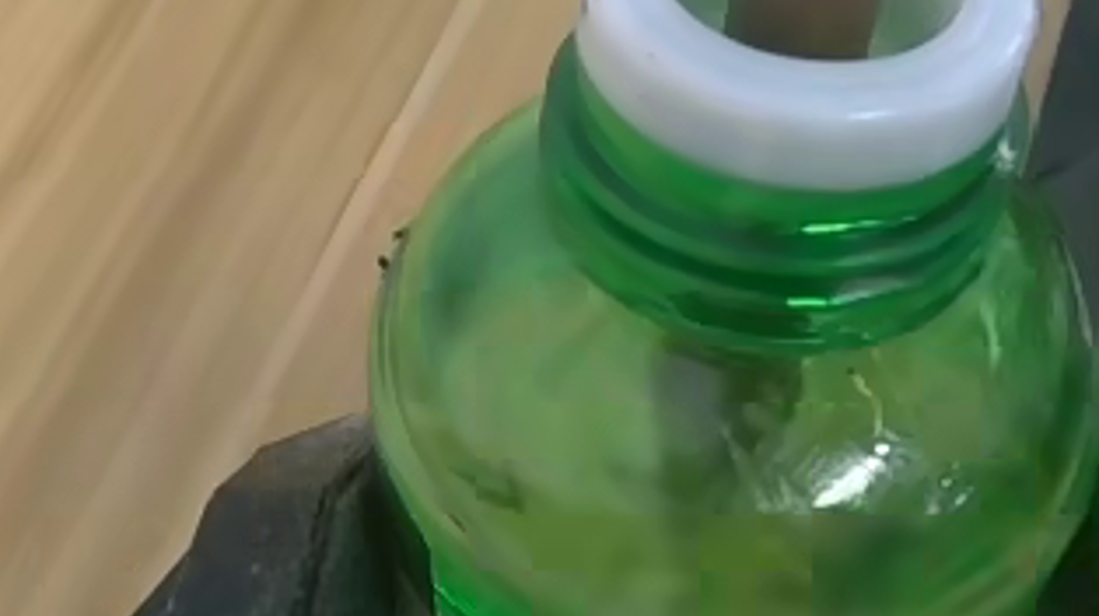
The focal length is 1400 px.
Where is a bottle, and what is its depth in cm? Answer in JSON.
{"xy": [740, 379], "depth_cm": 7.2}
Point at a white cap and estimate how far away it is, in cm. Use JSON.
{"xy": [785, 120], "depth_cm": 6.1}
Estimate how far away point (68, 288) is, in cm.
22.3
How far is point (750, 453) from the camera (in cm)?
7.2
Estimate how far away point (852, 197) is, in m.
0.063
